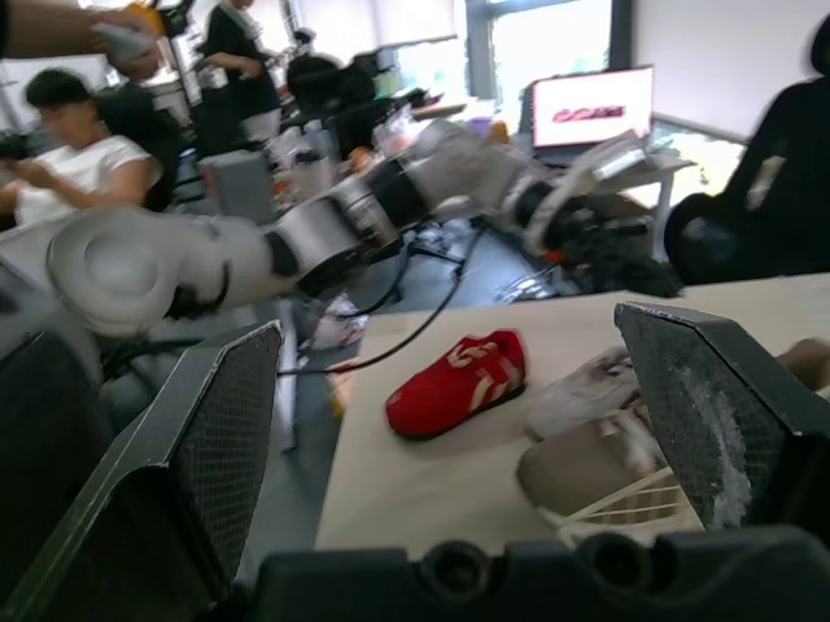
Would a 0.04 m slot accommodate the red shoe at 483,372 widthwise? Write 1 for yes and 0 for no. 0
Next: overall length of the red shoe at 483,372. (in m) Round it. 0.16 m.
